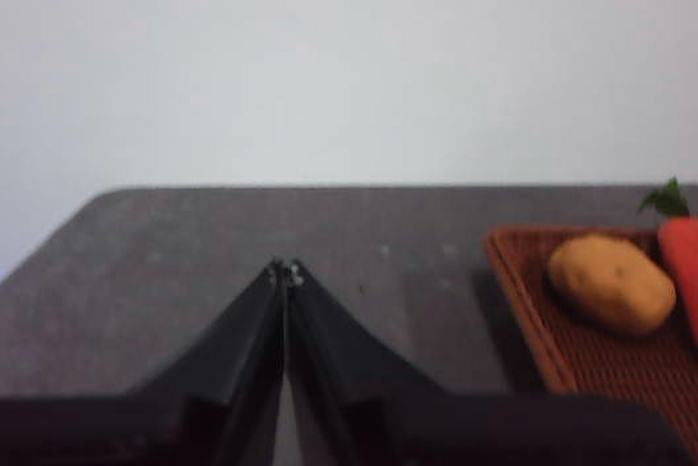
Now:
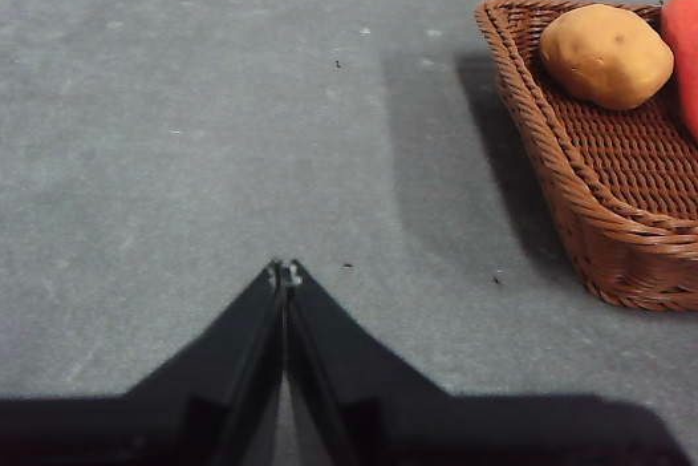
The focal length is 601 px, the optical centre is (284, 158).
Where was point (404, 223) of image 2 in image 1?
out of view
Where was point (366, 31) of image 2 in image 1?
[386, 251]
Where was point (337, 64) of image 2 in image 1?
[360, 288]
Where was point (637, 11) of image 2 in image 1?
[636, 237]
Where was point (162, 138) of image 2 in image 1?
hidden
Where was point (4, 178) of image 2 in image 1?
hidden
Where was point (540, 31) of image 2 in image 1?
[547, 259]
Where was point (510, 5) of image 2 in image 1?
[514, 235]
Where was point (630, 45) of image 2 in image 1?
[631, 278]
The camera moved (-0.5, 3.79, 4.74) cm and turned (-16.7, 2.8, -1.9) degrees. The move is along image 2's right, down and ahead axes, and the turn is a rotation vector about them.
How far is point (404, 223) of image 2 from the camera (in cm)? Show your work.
Match in image 1: out of view, so can't triangulate
Estimated depth ≈ 33.3 cm
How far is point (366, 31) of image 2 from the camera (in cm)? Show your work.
Match in image 1: (386, 251)
Lens distortion: small
With the camera's turn undone = (386, 251) rotated by (16.7, -2.8, 1.9) degrees = (355, 77)
Disparity in y = 77 − 31 = 46 px
Pixels from centre = 77 − 158 = -81 px
Depth = (focal length × move down − pixels from centre × move ahead) ÷ disparity = (601 × 3.79 − (-81) × 4.74) ÷ 46 = (2277.79 − (-383.94)) ÷ 46 = 2661.73 ÷ 46 = 57.9 cm
